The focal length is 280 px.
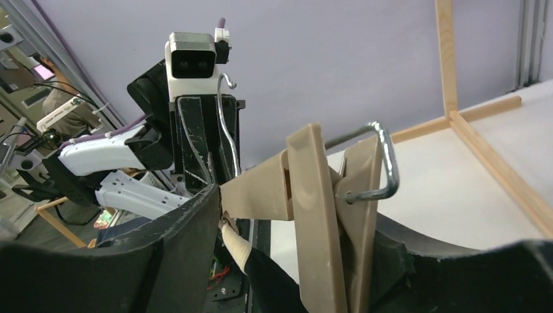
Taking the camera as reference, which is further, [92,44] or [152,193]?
[92,44]

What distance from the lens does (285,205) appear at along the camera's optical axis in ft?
0.35

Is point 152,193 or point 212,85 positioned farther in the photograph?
point 152,193

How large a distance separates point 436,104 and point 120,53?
816mm

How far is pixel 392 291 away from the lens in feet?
0.21

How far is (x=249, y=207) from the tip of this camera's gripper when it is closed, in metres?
0.02

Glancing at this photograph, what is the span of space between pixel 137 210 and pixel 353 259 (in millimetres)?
550

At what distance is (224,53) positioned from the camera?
0.28 metres

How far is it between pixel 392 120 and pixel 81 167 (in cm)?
73.1

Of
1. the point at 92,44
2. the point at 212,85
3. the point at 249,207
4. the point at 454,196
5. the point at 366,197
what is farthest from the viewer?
the point at 92,44

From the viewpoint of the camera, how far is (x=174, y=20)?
24.95 inches

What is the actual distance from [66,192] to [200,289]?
54.3 centimetres

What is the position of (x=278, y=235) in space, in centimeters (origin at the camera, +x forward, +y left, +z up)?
(62.1, -0.8, -17.2)

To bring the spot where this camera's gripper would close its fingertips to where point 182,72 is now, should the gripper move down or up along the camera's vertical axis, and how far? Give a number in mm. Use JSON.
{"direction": "up", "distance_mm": 102}

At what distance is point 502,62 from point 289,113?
53.4 centimetres

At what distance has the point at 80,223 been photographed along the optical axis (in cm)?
294.7

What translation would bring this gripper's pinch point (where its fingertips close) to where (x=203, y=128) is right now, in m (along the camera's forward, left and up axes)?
(0.127, 0.068, 0.045)

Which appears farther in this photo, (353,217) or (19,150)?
(19,150)

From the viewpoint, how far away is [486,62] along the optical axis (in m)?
0.68

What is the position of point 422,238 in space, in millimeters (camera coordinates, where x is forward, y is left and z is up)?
(78, -41, -22)

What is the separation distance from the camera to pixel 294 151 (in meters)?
0.10

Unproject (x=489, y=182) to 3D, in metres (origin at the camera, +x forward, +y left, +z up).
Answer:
(0.503, -0.386, -0.046)

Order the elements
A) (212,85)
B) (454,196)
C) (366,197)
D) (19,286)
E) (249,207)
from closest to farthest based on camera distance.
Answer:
(19,286) < (366,197) < (249,207) < (212,85) < (454,196)

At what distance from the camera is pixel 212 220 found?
0.421ft

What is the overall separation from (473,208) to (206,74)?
485mm

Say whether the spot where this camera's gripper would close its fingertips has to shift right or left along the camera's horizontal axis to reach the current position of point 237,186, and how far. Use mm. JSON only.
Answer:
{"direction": "left", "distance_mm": 23}

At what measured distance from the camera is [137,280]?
60mm
